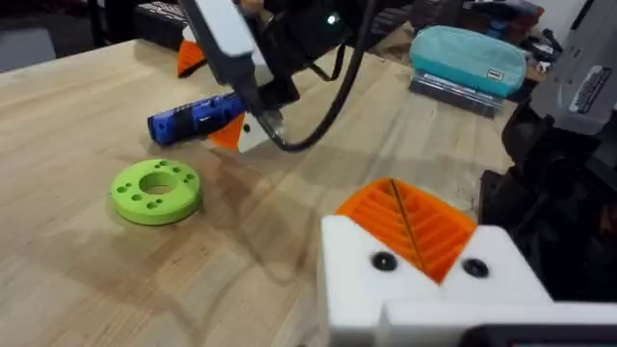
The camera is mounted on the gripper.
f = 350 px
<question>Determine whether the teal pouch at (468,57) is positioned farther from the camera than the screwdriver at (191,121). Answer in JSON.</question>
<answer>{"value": true}</answer>
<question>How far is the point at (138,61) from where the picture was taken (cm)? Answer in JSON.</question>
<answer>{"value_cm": 63.7}</answer>
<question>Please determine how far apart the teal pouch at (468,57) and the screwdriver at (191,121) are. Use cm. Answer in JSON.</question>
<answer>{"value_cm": 59.2}</answer>
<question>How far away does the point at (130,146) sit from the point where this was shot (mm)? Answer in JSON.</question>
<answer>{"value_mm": 443}</answer>
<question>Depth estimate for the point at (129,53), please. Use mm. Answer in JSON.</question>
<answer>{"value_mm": 655}</answer>
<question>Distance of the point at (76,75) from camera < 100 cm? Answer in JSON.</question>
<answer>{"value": true}</answer>
